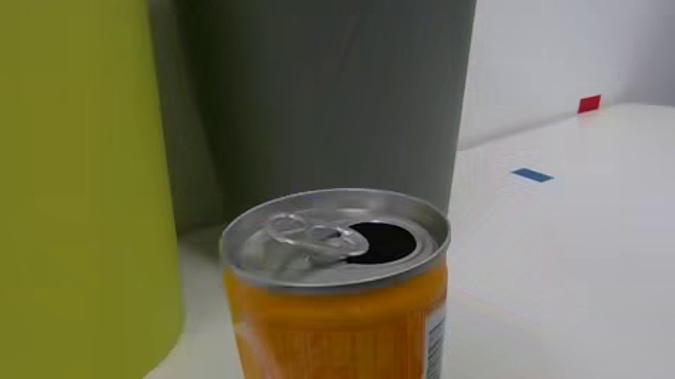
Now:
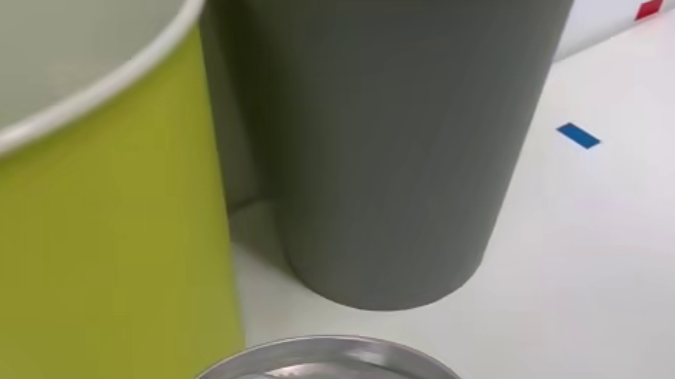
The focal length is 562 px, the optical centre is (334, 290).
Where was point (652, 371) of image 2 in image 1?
[625, 320]
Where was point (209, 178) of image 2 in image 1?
[138, 45]
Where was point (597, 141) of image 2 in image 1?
[548, 178]
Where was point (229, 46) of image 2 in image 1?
out of view
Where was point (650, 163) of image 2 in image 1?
[602, 188]
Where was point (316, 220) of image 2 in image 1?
[259, 166]
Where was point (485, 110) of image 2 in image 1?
[407, 21]
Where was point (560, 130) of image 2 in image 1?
[515, 172]
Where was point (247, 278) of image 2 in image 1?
[199, 270]
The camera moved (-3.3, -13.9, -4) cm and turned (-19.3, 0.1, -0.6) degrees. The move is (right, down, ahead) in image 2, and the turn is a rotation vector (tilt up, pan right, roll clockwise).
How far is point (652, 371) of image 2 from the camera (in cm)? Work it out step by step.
Match in image 1: (625, 320)
Lens distortion: small
With the camera's turn undone = (625, 320) rotated by (19.3, -0.1, 0.6) degrees = (636, 130)
Parallax in y = 130 - 371 = -241 px
Pixels from centre = 130 - 290 = -160 px
Depth = (focal length · move down - pixels from centre · move ahead) / parallax = (562 · (-13.9) - (-160) · (-4)) / (-241) = (-7811.8 - 640) / (-241) = -8451.8 / (-241) = 35.1 cm
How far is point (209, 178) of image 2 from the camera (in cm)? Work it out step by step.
Match in image 1: (138, 45)
Lens distortion: small
With the camera's turn undone = (138, 45) rotated by (19.3, -0.1, 0.6) degrees = (92, -235)
Parallax in y = -235 - 178 = -413 px
Pixels from centre = -235 - 290 = -525 px
Depth = (focal length · move down - pixels from centre · move ahead) / parallax = (562 · (-13.9) - (-525) · (-4)) / (-413) = (-7811.8 - 2100) / (-413) = -9911.8 / (-413) = 24.0 cm
